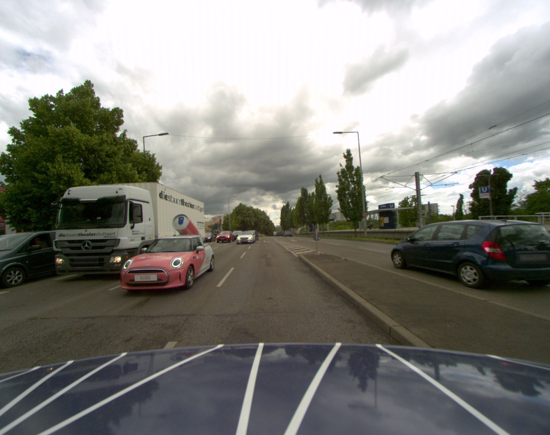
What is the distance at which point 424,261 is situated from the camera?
6860 millimetres

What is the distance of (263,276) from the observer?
25.8 ft

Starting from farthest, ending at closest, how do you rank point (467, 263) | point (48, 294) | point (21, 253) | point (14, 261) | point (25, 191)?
1. point (25, 191)
2. point (21, 253)
3. point (14, 261)
4. point (48, 294)
5. point (467, 263)

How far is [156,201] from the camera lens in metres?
9.46

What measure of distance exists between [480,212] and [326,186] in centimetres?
2880

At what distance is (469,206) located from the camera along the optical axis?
165 feet

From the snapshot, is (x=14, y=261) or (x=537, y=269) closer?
(x=537, y=269)

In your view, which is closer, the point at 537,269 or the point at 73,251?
the point at 537,269

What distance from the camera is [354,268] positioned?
26.7 feet

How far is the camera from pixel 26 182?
47.4ft

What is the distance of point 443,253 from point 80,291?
10.3m

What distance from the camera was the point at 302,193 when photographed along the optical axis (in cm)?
4919

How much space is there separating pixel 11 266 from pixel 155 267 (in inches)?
225

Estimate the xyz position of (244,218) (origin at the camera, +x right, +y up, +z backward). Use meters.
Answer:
(-10.20, -0.47, -74.40)

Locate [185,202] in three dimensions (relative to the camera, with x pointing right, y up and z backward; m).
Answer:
(-5.23, 0.88, -13.06)

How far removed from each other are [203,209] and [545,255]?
16135 millimetres

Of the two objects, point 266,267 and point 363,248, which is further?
point 363,248

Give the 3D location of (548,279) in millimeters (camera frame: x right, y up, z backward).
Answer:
(4496, -1030, -4003)

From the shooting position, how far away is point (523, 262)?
172 inches

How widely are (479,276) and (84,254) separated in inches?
429

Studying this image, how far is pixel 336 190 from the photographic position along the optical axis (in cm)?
2804

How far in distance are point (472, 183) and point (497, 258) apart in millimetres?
51267

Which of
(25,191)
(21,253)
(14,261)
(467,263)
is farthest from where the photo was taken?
(25,191)
